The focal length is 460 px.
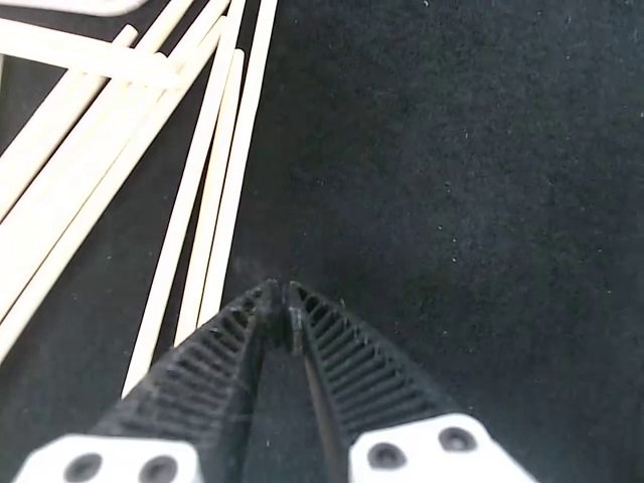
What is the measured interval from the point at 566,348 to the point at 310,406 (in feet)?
0.291

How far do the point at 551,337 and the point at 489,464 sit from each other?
0.098 meters

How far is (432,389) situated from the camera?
0.091m

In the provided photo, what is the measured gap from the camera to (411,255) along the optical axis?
158 mm

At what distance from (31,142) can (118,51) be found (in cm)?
4.1

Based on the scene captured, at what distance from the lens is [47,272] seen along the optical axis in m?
0.145

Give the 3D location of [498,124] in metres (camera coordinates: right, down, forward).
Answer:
(0.066, -0.040, 0.167)

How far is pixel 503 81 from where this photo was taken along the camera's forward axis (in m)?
0.169

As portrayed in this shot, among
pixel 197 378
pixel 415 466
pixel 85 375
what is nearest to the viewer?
pixel 415 466

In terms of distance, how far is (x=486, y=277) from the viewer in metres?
0.158

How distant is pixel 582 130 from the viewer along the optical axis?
0.551 feet

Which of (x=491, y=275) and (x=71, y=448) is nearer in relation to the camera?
(x=71, y=448)

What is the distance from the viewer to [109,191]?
151 mm

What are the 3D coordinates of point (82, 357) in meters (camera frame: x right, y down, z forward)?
(-0.075, 0.040, 0.148)

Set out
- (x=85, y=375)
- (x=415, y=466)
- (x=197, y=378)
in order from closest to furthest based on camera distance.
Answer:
(x=415, y=466) → (x=197, y=378) → (x=85, y=375)

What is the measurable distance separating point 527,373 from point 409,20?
13.3cm

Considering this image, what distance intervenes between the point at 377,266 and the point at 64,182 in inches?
4.19

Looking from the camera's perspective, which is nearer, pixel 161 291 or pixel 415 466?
pixel 415 466

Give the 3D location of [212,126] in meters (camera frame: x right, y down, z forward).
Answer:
(-0.036, -0.037, 0.157)

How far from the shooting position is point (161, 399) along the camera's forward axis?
88mm

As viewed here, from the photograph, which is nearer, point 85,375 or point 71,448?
point 71,448

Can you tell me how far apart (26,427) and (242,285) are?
8.0 cm

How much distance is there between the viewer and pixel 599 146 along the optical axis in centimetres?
16.7
